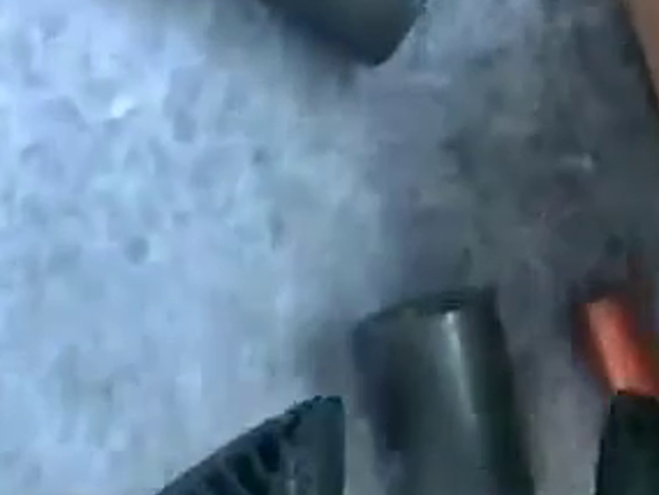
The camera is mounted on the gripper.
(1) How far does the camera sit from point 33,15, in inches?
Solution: 5.1 in.
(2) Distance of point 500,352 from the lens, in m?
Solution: 0.125 m.
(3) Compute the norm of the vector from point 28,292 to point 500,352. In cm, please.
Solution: 5.6 cm.
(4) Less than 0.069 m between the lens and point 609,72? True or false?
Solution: False.
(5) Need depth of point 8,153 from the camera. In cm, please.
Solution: 13.0 cm.
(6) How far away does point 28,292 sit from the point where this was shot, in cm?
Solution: 13.0 cm.
